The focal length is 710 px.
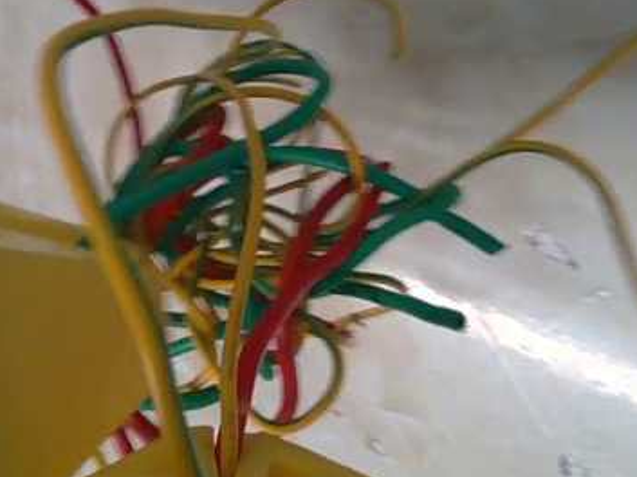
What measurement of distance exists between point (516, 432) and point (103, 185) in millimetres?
164

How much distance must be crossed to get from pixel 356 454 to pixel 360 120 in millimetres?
99

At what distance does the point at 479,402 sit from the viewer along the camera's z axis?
18.8 cm

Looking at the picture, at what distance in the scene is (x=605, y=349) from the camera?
0.166 m

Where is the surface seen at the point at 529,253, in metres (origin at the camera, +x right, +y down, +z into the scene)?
(0.048, 0.003, 0.170)

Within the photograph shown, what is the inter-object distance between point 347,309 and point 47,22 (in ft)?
0.529

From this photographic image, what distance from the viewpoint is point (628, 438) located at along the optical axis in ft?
0.549

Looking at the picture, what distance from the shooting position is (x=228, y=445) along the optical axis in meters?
0.084

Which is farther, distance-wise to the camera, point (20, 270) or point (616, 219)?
point (616, 219)

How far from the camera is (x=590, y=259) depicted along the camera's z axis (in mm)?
163

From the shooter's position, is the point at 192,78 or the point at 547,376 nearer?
the point at 192,78

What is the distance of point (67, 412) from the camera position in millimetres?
77

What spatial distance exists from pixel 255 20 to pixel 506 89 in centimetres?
7.0

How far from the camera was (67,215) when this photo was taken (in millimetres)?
279

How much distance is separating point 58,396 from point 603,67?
126mm

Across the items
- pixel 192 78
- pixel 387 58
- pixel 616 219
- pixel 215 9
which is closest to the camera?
pixel 192 78

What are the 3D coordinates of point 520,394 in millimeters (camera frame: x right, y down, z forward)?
(48, 37, 180)

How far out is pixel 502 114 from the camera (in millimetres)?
166

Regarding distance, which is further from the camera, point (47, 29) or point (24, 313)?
point (47, 29)

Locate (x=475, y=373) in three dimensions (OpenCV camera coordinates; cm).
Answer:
(3.9, 3.3, 18.6)

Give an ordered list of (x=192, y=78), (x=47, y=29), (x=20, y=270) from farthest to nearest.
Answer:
(x=47, y=29)
(x=192, y=78)
(x=20, y=270)

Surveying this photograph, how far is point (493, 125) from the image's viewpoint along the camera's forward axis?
168mm
